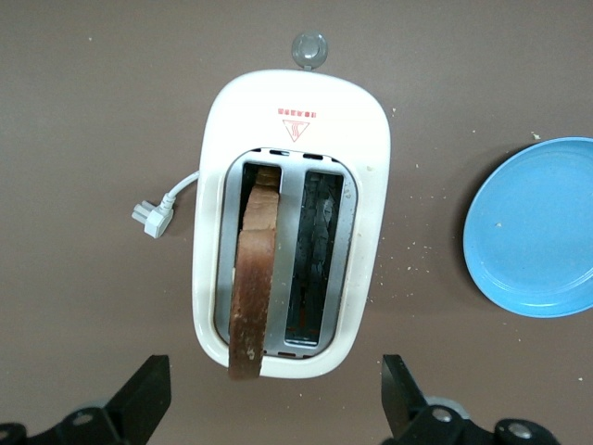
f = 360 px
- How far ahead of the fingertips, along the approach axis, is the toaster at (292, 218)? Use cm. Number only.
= 8
